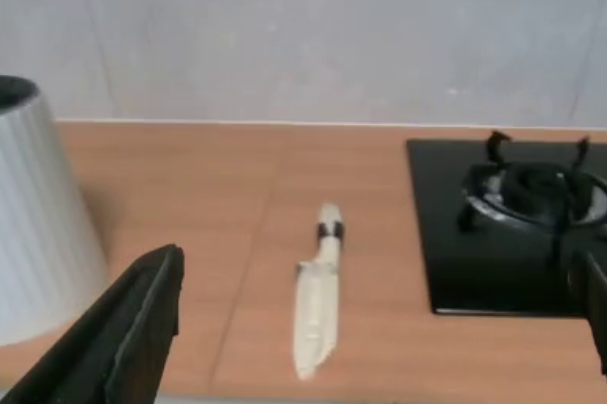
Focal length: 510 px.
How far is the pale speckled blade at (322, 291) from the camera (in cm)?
49.8
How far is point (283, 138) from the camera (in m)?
0.84
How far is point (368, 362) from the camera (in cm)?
44.4
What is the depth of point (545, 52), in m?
0.82
